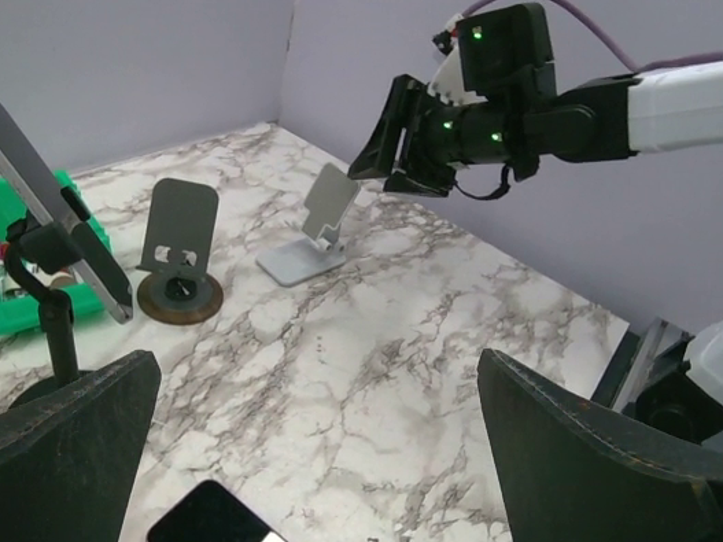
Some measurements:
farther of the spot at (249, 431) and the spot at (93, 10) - the spot at (93, 10)
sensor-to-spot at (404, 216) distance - 86.4 cm
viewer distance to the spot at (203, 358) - 53.9 cm
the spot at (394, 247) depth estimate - 78.4 cm
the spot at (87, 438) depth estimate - 10.3 cm
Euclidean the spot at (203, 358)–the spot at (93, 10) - 46.5 cm
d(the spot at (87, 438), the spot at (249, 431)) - 40.0 cm
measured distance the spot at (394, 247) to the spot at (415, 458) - 35.1 cm
